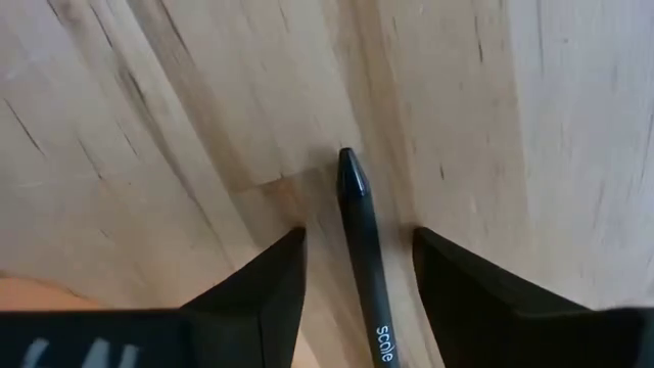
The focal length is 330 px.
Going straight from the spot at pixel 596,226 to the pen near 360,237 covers 79 millimeters.
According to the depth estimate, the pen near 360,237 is 101 millimeters from the camera.
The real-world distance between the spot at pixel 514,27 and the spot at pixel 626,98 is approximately 40 millimeters.
